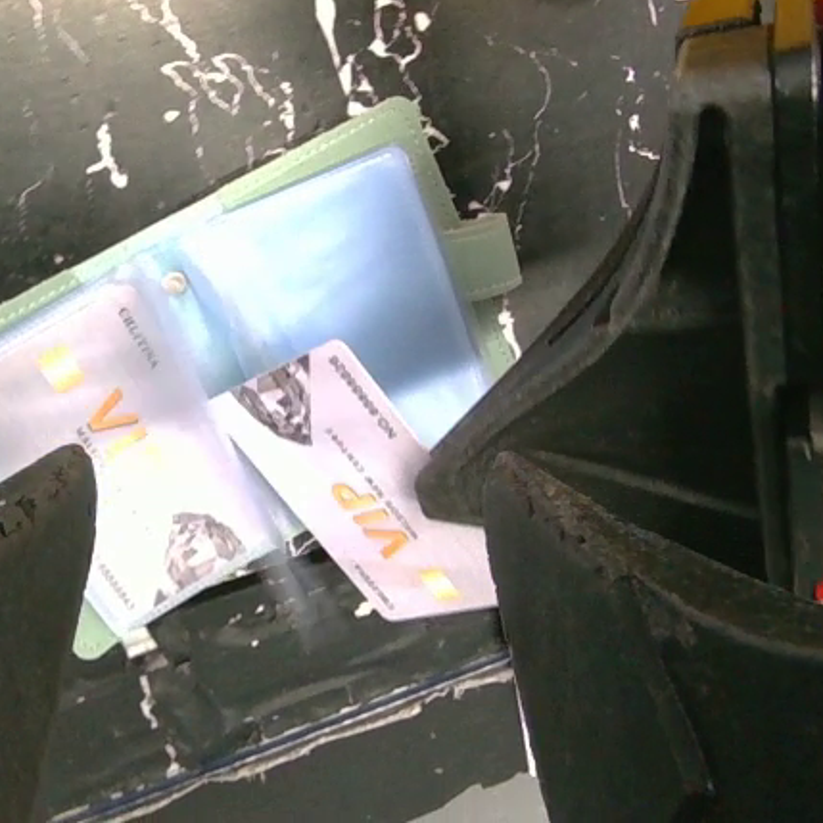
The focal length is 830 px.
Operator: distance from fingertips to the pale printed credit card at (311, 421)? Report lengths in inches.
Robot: 2.5 in
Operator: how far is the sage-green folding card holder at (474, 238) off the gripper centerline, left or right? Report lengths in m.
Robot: right 0.051 m
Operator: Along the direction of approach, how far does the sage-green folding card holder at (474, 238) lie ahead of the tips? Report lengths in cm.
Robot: 9.4 cm
